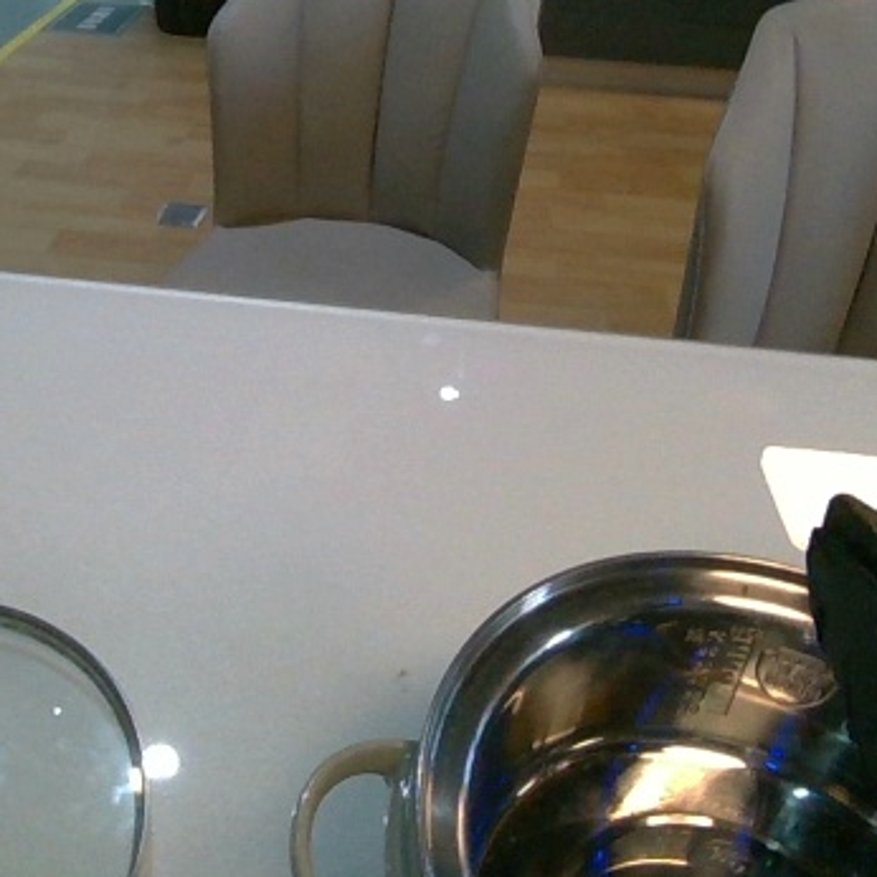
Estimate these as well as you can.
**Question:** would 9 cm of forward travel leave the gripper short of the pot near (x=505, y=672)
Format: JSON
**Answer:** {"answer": true}

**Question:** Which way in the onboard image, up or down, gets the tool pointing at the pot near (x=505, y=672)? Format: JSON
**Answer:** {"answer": "down"}

